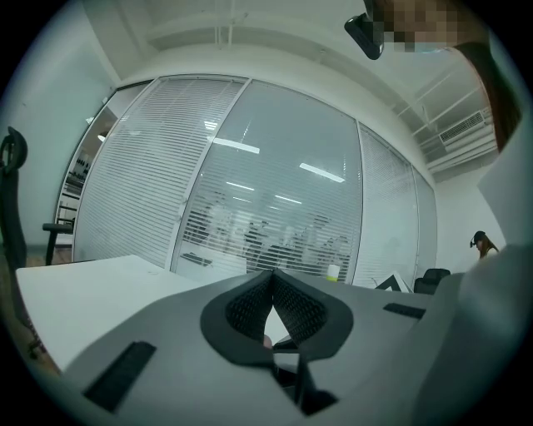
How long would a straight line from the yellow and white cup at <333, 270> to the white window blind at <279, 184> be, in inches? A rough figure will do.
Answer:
21
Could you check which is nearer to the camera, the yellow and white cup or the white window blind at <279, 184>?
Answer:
yellow and white cup
